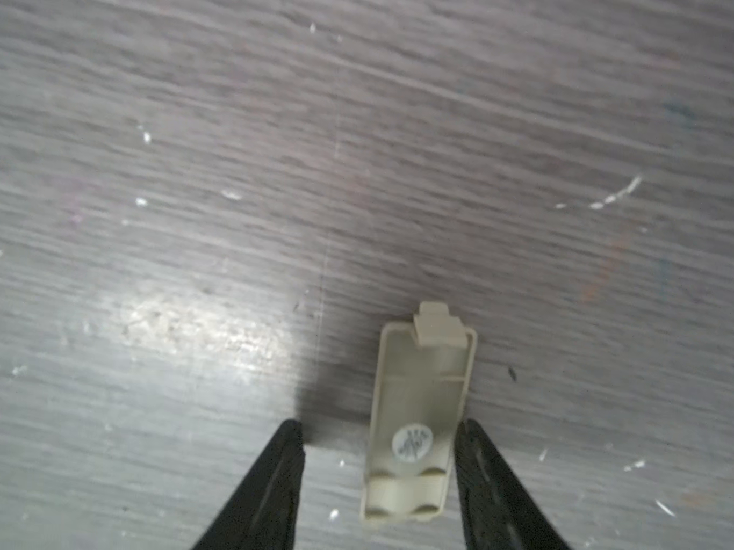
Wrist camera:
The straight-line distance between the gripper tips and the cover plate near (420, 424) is 12 millimetres.
